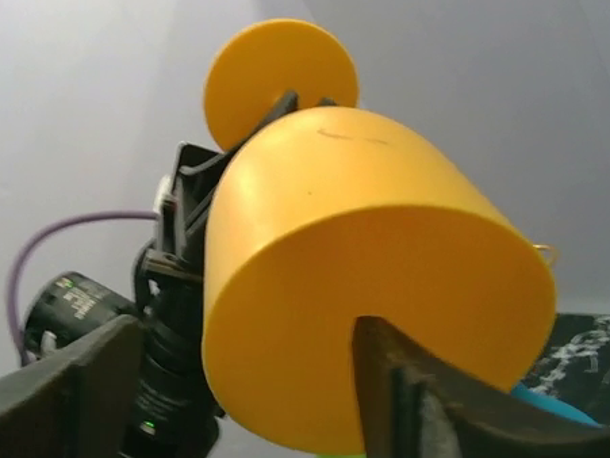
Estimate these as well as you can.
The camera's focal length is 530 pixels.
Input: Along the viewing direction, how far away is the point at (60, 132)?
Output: I'd estimate 785 mm.
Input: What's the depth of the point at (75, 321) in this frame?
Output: Depth: 291 mm.
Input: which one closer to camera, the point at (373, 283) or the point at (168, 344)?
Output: The point at (373, 283) is nearer the lens.
